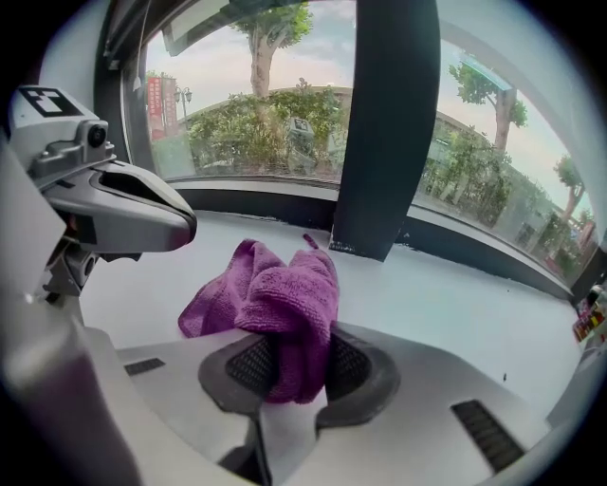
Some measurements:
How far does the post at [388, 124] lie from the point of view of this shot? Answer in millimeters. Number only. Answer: 89
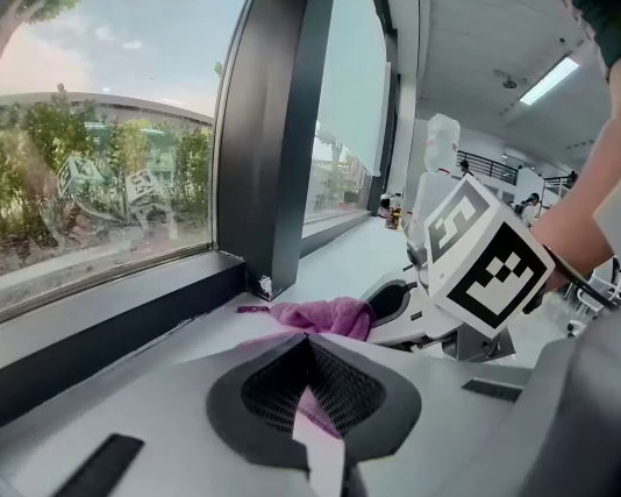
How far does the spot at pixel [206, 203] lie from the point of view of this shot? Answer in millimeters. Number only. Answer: 248
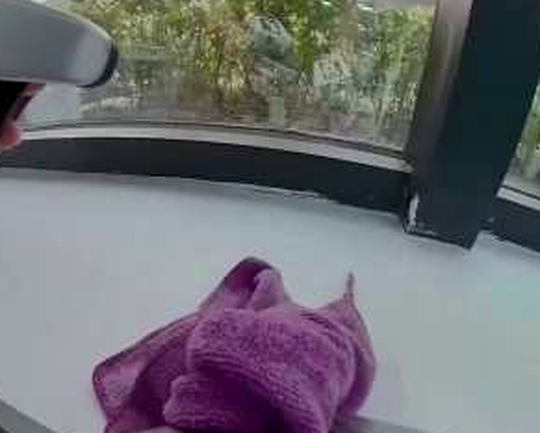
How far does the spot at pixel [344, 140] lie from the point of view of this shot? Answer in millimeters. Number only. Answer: 371
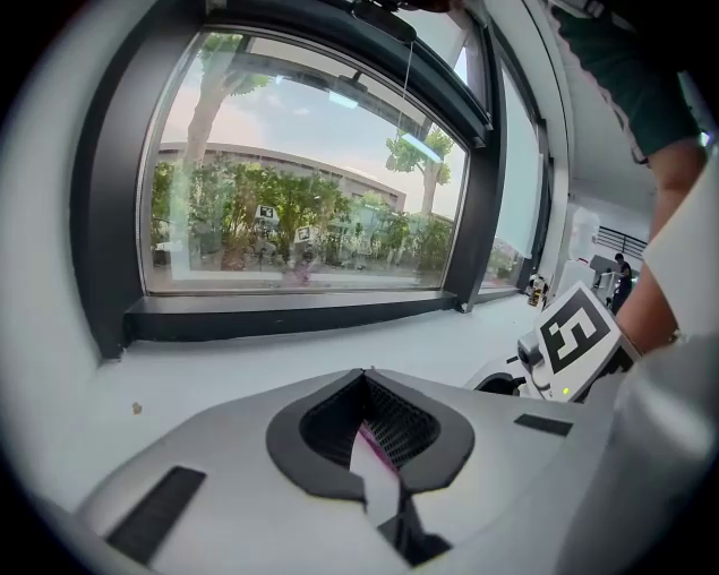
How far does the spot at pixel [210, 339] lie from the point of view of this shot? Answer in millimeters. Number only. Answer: 227
